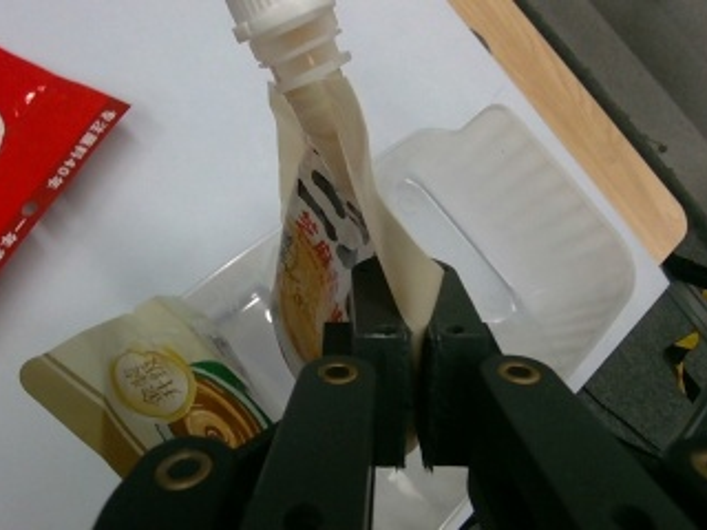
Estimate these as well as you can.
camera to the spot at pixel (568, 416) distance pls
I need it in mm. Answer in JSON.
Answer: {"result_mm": 61}
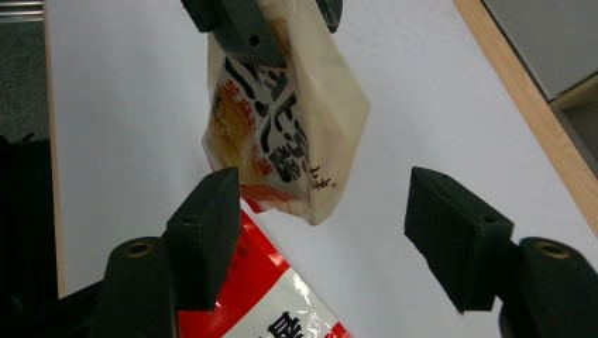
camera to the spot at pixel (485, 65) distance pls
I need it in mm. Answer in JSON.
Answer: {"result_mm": 406}
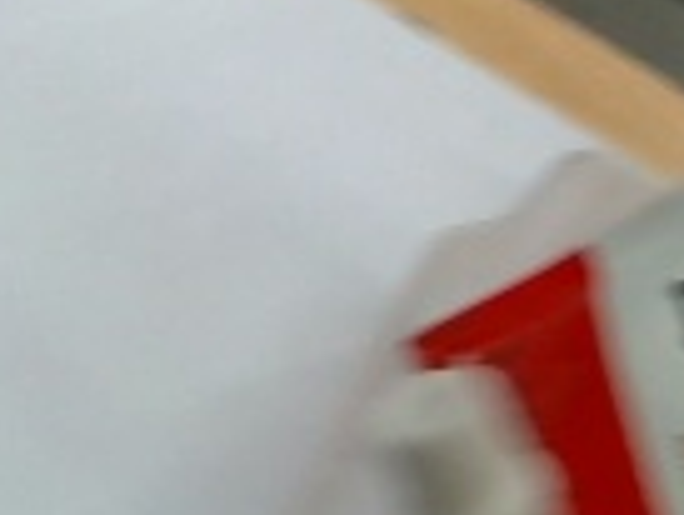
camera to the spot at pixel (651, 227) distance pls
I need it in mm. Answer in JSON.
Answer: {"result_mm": 289}
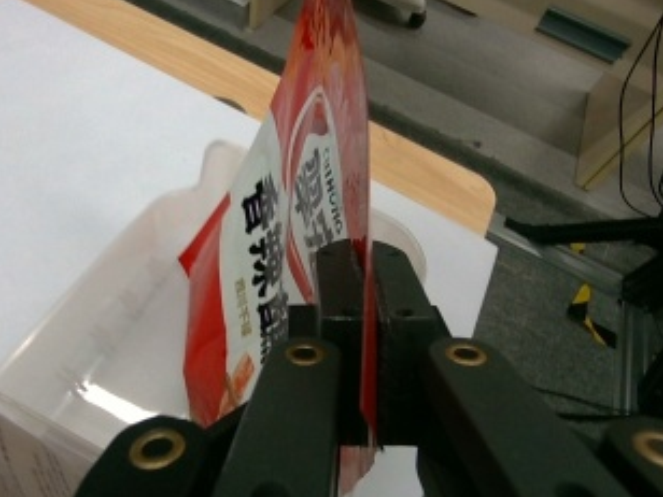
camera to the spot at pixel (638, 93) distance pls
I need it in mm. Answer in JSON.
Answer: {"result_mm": 1202}
